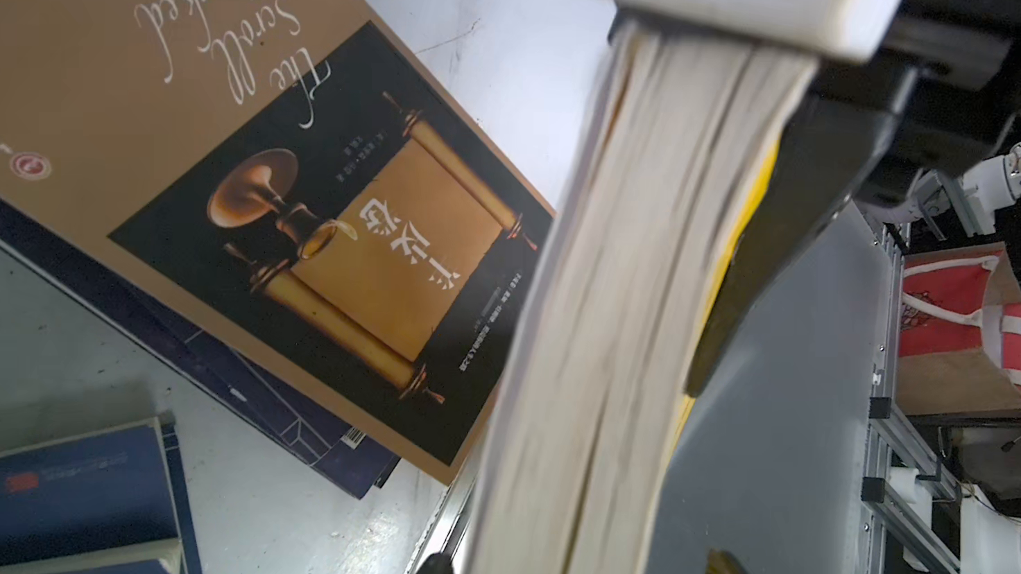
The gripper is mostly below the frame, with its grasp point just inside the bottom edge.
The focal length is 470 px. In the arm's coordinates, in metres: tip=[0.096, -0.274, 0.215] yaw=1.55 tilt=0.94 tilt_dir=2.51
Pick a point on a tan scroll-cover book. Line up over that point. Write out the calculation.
Tan scroll-cover book: pixel (287, 200)
Going straight down, the gripper lands at: (356, 494)
Offset right in the image ≈ -0.049 m
Offset up in the image ≈ 0.109 m
Image right, in the arm's axes = (cos(yaw), sin(yaw)) = (cos(1.55), sin(1.55)) = (0.021, 1.000)
Image up, in the arm's axes = (-sin(yaw), cos(yaw)) = (-1.000, 0.021)
Move = offset right × image right + offset up × image up = -0.049 × (0.021, 1.000) + 0.109 × (-1.000, 0.021) = (-0.110, -0.047) m
Target = tip + move = (0.096, -0.274) + (-0.110, -0.047) = (-0.014, -0.321) m
Distance to move = √((-0.110)² + (-0.047)²) = 0.120 m
Lined up before the move (within 0.02 m)? 0.120 ≥ 0.02, so no
